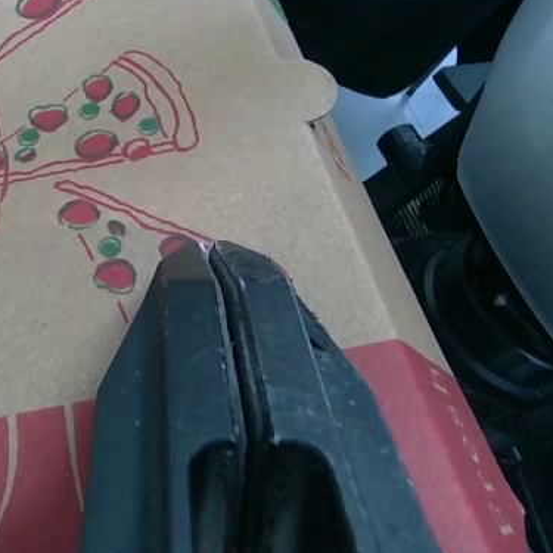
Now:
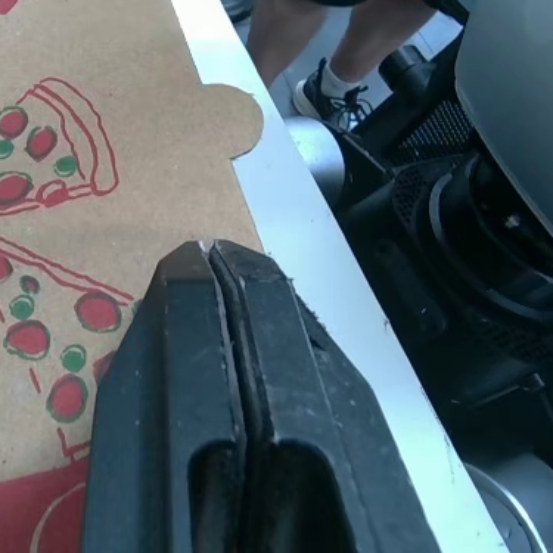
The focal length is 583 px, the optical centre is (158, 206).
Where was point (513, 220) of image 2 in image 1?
[501, 299]
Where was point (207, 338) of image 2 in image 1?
on the gripper
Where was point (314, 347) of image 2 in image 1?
on the gripper
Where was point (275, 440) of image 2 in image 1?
on the gripper
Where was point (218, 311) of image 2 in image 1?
on the gripper
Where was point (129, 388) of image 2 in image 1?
on the gripper
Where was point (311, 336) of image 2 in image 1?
on the gripper
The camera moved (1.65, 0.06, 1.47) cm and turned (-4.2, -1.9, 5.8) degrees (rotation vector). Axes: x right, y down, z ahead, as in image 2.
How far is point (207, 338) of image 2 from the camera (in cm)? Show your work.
Match in image 1: it moves with the camera, so can't triangulate
Depth by eye: about 6.5 cm
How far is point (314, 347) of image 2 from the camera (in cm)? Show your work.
Match in image 1: it moves with the camera, so can't triangulate
Depth by eye: about 6.7 cm
